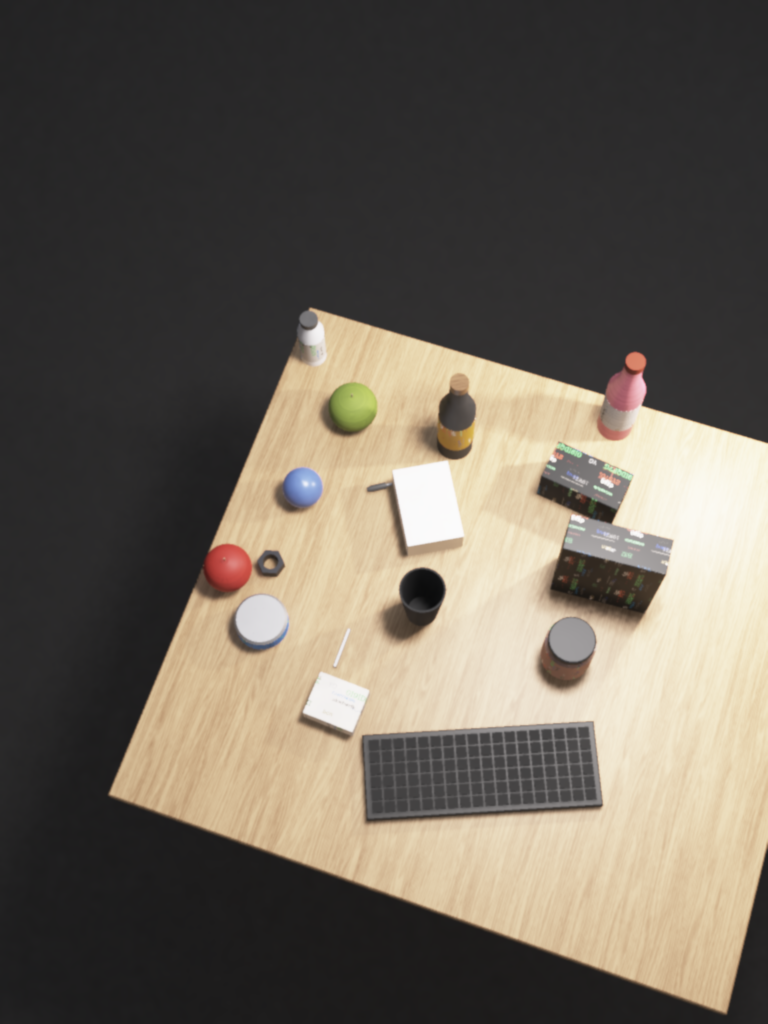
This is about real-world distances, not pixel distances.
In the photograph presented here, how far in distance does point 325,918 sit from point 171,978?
1.085 feet

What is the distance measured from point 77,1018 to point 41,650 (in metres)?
0.774

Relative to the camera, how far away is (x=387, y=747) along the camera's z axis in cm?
210.5

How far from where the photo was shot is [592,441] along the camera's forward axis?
230.3cm

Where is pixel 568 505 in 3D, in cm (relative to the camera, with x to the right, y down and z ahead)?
(30.2, -1.1, 224.8)

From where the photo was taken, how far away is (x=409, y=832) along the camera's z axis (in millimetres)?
2075

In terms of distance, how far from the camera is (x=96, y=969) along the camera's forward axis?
2786 mm

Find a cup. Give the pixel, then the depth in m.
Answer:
(422,595), 2.201 m

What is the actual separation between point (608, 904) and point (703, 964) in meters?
0.158

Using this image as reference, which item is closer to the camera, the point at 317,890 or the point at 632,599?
the point at 632,599

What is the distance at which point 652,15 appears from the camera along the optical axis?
3.630 m

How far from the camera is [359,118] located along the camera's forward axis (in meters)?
3.526

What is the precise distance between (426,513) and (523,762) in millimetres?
421

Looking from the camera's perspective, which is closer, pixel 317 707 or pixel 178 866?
pixel 317 707

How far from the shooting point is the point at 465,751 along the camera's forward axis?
2101 mm

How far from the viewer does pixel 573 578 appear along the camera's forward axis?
2133 millimetres

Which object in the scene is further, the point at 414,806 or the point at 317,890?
the point at 317,890

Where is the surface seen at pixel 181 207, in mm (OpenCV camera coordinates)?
(-507, -762, 3438)
